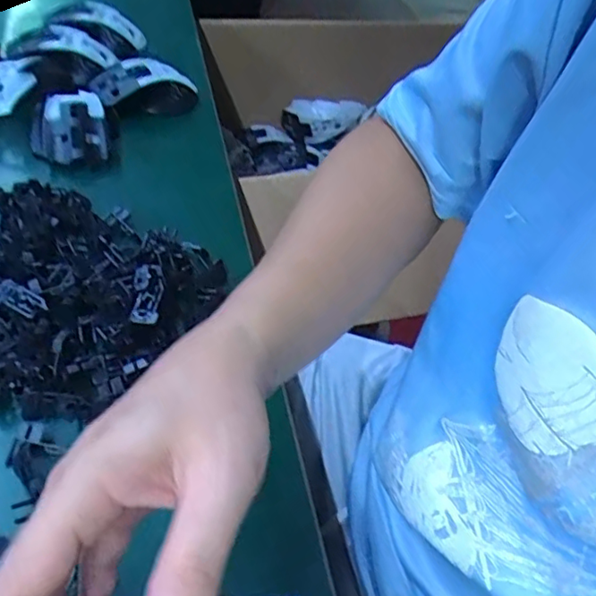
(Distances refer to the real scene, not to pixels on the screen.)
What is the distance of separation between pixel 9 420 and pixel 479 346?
30.2cm

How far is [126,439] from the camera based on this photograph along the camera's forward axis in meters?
0.222

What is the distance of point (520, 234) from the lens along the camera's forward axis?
0.311 m

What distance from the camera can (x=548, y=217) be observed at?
293 millimetres

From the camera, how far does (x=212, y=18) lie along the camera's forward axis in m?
0.994

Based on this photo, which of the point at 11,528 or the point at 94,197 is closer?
the point at 11,528

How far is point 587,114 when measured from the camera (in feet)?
0.867

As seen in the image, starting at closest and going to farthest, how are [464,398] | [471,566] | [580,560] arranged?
[580,560] → [471,566] → [464,398]

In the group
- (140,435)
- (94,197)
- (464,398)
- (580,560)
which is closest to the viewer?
(140,435)

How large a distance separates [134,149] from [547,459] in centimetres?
49.4

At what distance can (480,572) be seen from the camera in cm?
31.3

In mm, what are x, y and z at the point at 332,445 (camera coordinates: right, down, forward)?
(29, 124, 495)

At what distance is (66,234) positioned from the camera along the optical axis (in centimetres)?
49.1

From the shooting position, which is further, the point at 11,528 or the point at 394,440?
the point at 394,440

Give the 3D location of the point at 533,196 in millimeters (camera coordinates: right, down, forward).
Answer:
(120, -52, 300)

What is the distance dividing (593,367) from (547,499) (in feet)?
0.243

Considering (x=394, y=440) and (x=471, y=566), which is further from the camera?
(x=394, y=440)

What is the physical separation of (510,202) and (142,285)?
0.265 meters

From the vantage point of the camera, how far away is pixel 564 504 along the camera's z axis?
28.4 centimetres

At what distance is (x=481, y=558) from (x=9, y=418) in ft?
0.992

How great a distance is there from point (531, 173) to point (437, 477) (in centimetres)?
18.4

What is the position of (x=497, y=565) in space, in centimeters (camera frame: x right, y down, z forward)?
(10.5, 14.1, 31.2)

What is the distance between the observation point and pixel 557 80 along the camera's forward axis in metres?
0.272
